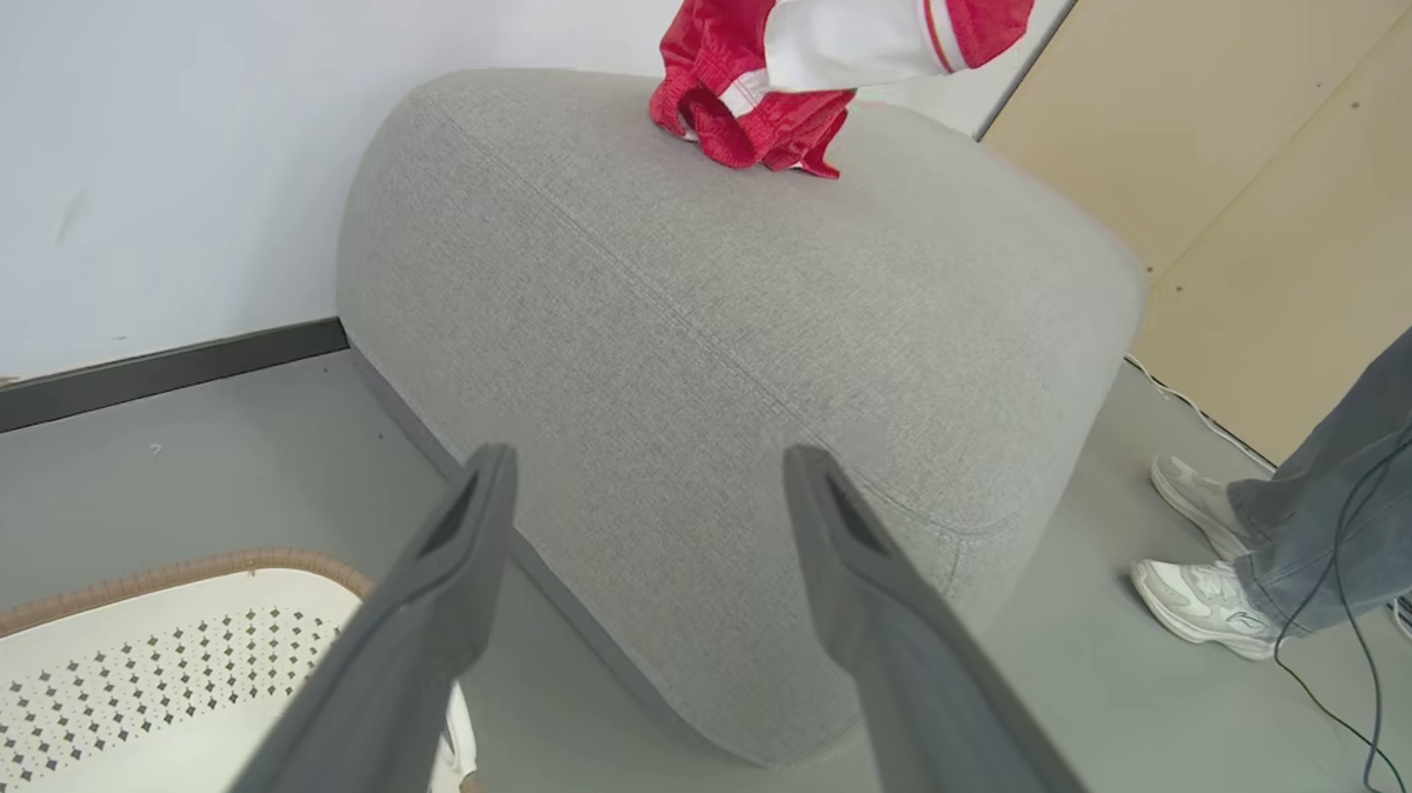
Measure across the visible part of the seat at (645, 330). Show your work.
Actual size ≈ 52.9 cm
Opposite edges: (361, 160), (1029, 560)
Size in pixels = √((1029 - 361)² + (560 - 160)²) = 779 px
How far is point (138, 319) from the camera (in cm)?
53.2
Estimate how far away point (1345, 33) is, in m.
1.172
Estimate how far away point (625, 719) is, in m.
0.543
